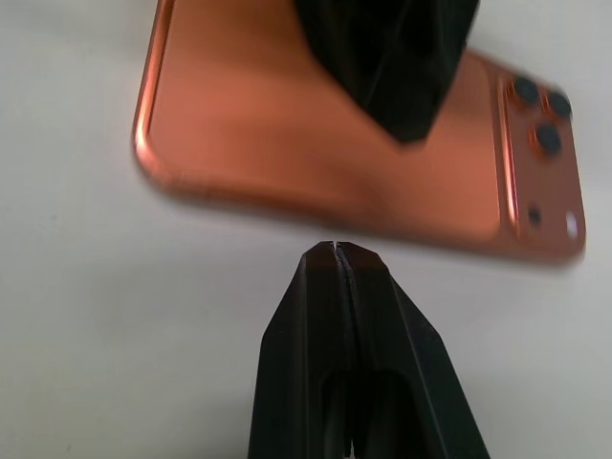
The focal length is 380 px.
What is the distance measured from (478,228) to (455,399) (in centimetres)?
10.0

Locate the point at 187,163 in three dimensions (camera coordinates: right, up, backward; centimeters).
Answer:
(-3.2, 1.9, -10.8)

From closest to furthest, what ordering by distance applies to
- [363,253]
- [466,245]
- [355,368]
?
[355,368] < [363,253] < [466,245]

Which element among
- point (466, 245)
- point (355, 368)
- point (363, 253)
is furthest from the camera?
point (466, 245)

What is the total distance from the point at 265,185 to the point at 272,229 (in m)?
0.014

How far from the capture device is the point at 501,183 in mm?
148

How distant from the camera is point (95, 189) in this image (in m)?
0.103

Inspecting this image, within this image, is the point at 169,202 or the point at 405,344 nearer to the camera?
the point at 405,344

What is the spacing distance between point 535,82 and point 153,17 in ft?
0.537

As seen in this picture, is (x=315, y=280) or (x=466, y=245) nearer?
(x=315, y=280)

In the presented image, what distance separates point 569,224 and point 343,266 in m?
0.137

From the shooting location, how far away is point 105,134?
10.6 centimetres

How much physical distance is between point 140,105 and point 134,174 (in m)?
0.020

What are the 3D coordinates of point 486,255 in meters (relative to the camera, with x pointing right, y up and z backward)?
(0.073, -0.011, -0.148)

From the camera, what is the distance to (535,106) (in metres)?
0.170

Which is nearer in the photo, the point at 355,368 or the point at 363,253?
the point at 355,368

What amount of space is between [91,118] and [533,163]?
0.551 ft

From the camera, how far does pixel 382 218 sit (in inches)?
4.73

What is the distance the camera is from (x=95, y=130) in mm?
105

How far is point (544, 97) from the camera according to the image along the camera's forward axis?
0.172m

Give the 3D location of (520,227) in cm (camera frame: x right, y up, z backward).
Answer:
(8.8, 0.1, -15.0)

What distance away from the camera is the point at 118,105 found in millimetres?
108

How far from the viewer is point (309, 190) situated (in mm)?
105
